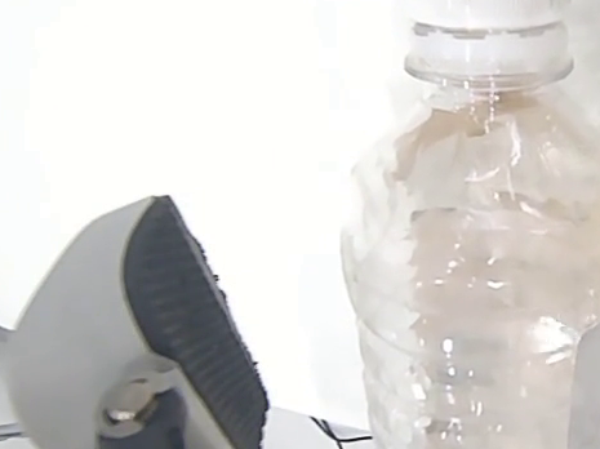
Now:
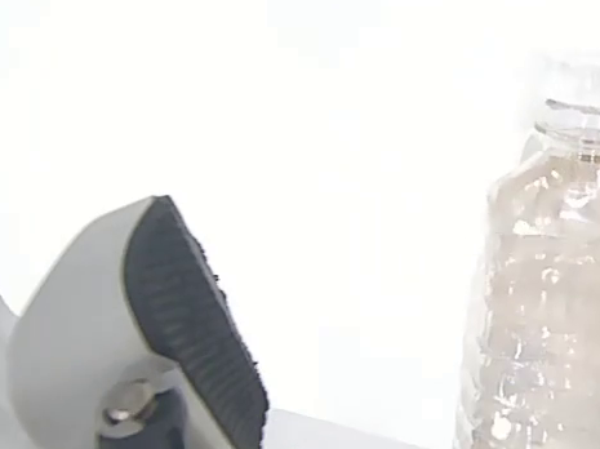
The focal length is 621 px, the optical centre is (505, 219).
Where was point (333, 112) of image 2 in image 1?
[197, 52]
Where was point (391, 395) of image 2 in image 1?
[338, 382]
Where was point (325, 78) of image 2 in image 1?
[178, 7]
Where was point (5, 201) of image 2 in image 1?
out of view
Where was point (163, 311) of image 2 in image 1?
on the gripper
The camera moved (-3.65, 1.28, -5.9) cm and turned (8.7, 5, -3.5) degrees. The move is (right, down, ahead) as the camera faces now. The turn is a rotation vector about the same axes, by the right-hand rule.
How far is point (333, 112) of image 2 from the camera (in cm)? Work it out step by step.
In image 1: (197, 52)
Lens distortion: too large to triangulate
Depth by eye ≈ 23.1 cm
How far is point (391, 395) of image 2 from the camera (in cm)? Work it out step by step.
In image 1: (338, 382)
Lens distortion: small
Corrected for the turn = (338, 382) rotated by (-8.7, -5, 3.5) degrees = (254, 481)
Parallax in x = 254 - 391 = -137 px
Pixels from centre = 254 - 505 = -251 px
Depth = (focal length · move right - pixels from centre · move ahead) / parallax = (621 · (-3.65) - (-251) · (-5.9)) / (-137) = (-2266.65 - 1480.9) / (-137) = -3747.55 / (-137) = 27.4 cm
